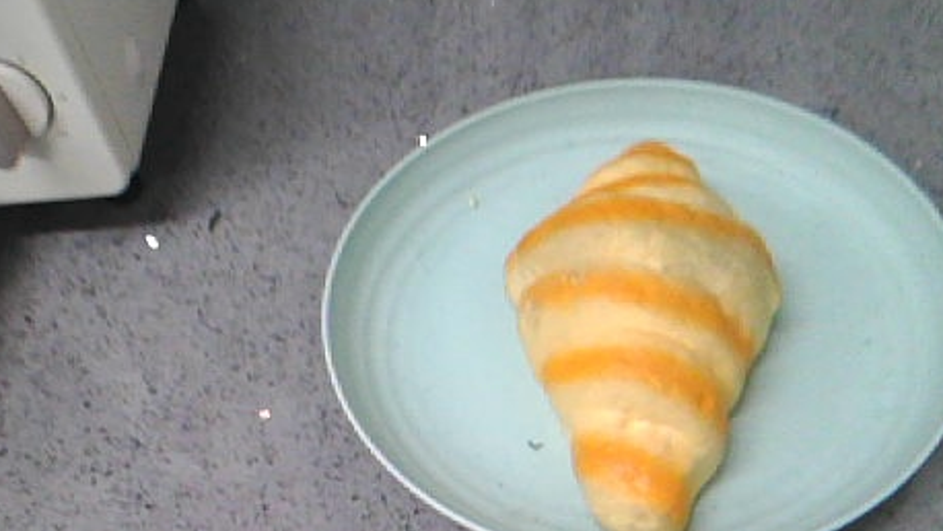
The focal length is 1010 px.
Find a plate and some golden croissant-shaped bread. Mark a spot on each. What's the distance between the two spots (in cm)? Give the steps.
Plate: pixel (861, 373), depth ≈ 32.0 cm
Golden croissant-shaped bread: pixel (647, 291), depth ≈ 30.1 cm
Gap across the image ≈ 7.7 cm
Depth gap = 32.0 − 30.1 = 1.9 cm
Straight-line distance = √(gap across the image² + depth gap²) = √(7.7² + 1.9²) = 7.9 cm
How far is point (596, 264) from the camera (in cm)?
31.0
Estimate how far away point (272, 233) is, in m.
0.409
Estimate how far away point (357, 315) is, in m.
0.353
